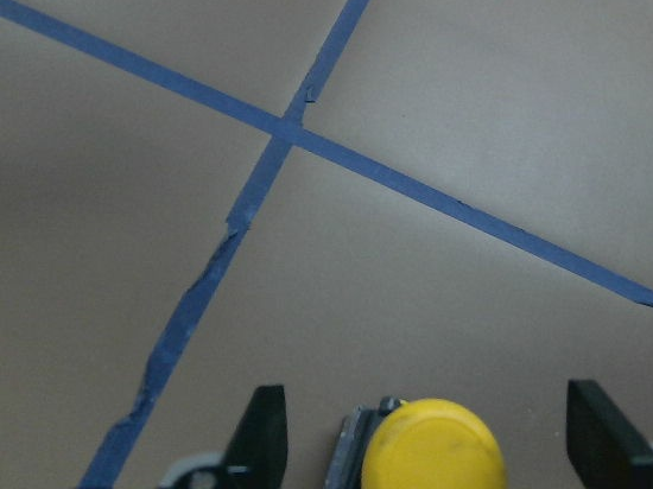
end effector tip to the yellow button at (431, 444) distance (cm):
2.9
